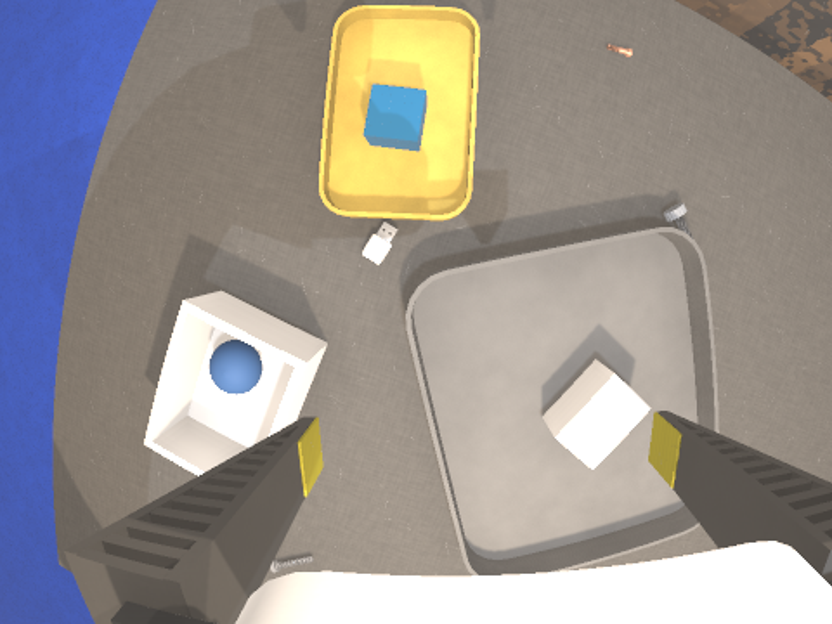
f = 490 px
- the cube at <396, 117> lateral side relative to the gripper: left
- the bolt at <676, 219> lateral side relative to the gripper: right
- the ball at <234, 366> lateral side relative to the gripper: left
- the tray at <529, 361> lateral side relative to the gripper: right
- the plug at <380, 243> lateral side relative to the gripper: left
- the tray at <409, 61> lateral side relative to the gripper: left
